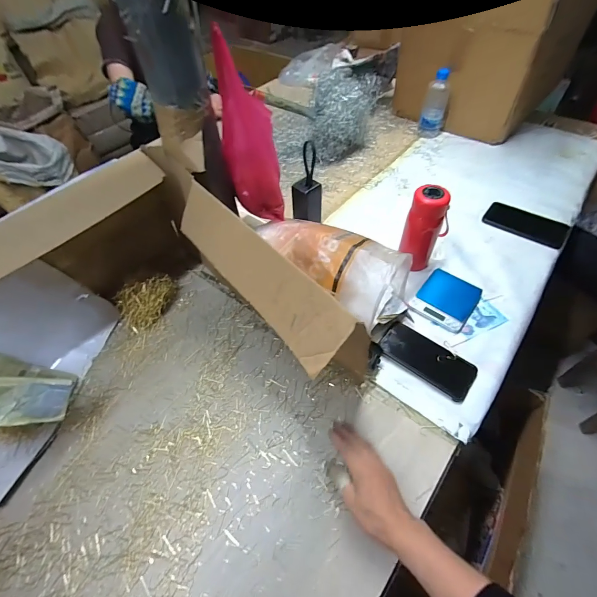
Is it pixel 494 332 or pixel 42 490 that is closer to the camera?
pixel 42 490

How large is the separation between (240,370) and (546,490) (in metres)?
1.21

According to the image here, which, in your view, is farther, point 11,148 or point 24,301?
point 11,148

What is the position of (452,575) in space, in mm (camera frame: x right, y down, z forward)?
(161, 290, 345)

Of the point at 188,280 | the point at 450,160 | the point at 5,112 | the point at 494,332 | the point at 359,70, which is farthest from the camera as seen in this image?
the point at 5,112

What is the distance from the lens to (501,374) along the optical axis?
22.68 inches

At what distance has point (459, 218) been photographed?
83.5 centimetres

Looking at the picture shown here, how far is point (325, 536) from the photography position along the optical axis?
0.44 m

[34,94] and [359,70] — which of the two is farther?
[34,94]

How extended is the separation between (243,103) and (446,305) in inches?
20.71

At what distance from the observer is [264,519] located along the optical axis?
46.3 cm

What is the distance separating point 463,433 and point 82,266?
0.73 metres

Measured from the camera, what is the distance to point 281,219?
2.232 feet

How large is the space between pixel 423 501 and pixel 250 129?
2.148ft

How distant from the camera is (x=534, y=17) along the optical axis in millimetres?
804

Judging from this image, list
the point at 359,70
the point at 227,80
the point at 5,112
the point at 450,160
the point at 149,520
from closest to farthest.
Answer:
1. the point at 149,520
2. the point at 227,80
3. the point at 450,160
4. the point at 359,70
5. the point at 5,112

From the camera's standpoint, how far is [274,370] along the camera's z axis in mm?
598

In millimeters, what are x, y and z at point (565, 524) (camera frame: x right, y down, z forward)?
(878, 742, 1084)

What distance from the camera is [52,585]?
1.430 ft

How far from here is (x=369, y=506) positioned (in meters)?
0.40

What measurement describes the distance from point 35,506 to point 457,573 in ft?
1.90

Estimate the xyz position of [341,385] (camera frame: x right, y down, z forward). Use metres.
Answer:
(0.075, 0.151, 0.573)

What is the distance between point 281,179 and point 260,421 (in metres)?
0.70
